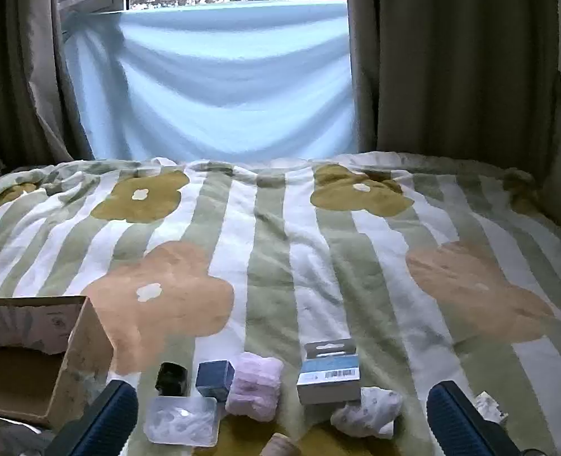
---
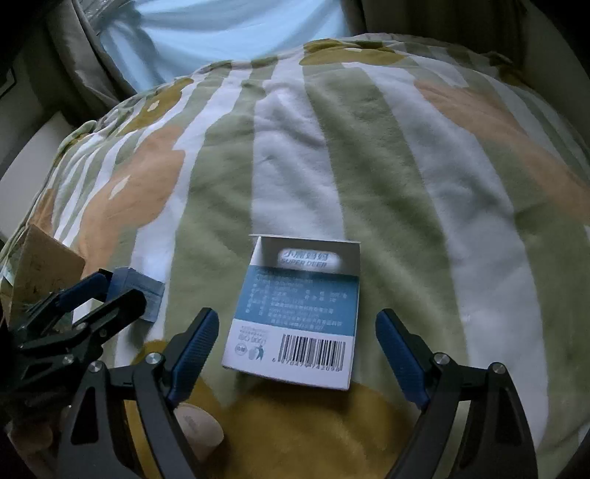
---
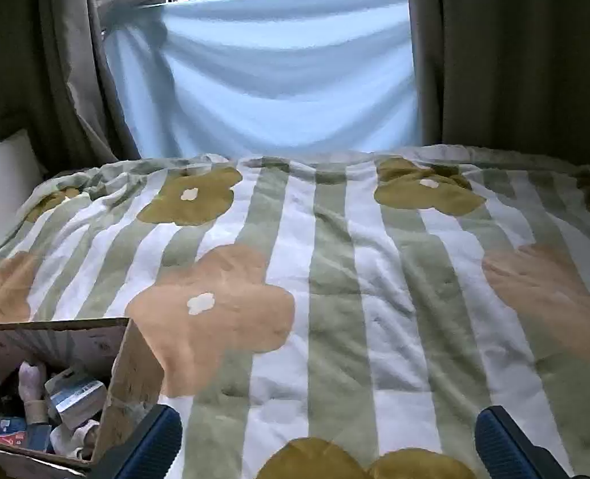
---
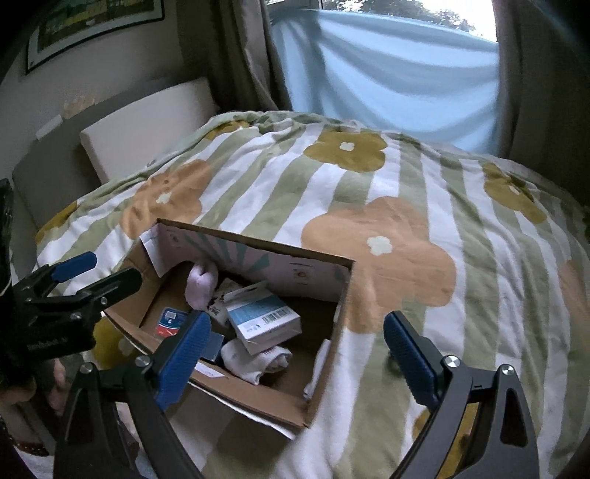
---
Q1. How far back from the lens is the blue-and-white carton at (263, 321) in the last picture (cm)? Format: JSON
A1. {"result_cm": 24.7}

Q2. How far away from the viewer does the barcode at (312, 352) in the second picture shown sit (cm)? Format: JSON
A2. {"result_cm": 10.6}

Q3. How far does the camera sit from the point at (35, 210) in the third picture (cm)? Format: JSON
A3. {"result_cm": 77.9}

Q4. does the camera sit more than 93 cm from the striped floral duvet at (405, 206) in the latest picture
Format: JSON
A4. {"result": false}

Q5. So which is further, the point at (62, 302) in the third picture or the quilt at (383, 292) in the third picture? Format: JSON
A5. {"result": "point at (62, 302) in the third picture"}

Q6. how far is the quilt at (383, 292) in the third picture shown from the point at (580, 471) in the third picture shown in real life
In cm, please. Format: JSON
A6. {"result_cm": 34.8}

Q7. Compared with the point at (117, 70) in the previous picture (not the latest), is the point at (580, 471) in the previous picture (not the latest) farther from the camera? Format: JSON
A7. {"result": false}

